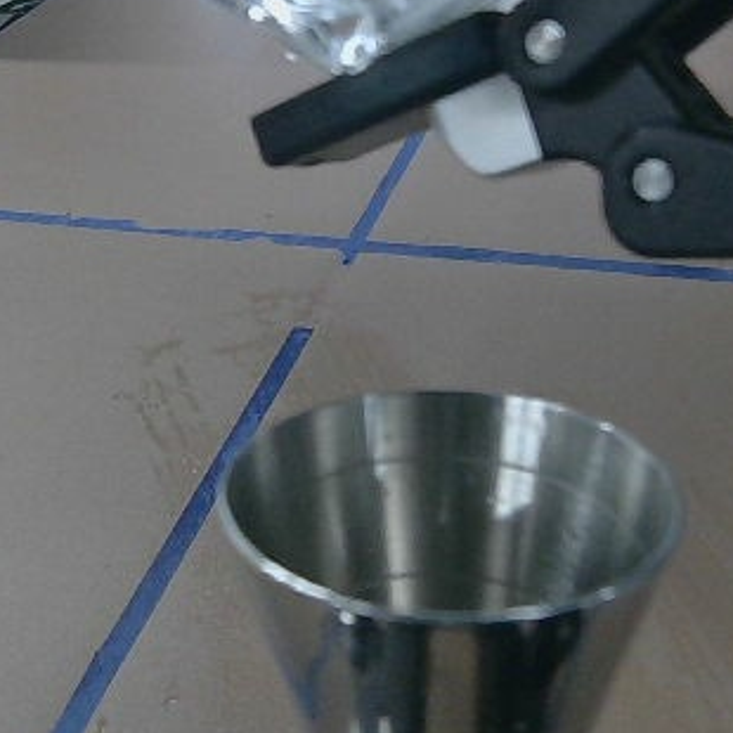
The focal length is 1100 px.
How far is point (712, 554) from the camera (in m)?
0.380
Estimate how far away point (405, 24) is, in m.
0.143
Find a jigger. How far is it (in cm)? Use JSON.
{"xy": [457, 549], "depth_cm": 19.7}
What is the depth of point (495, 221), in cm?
57.4
